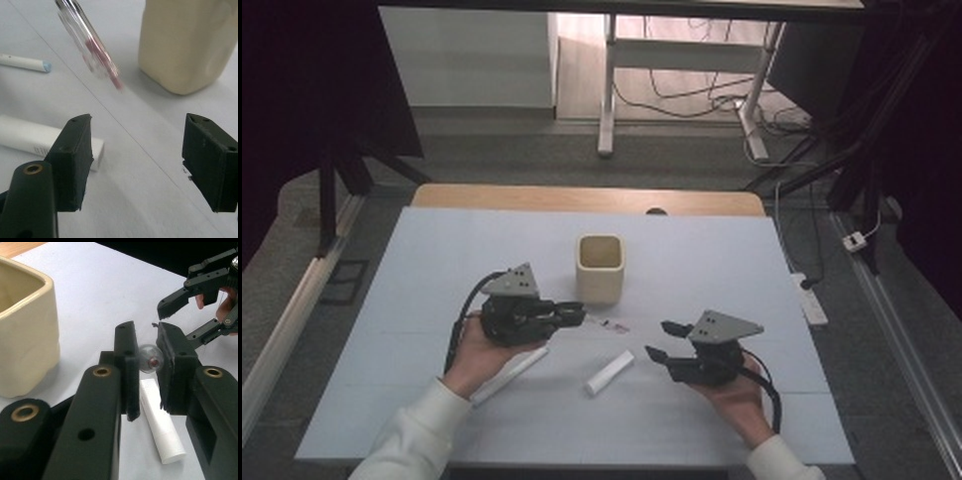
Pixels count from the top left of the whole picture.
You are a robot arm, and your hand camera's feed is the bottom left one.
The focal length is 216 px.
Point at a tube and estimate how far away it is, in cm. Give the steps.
Position in the image: (162, 428)
Edge pixels: (141, 379), (175, 461)
Apparent span = √((175 - 141)² + (461 - 379)²) = 89 px
Actual span ≈ 9.0 cm
Distance = focal length × actual span / apparent span = 216 × 9.0 / 89 = 21.8 cm
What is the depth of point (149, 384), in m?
0.244
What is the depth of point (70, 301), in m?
0.350
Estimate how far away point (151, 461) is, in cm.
20.9
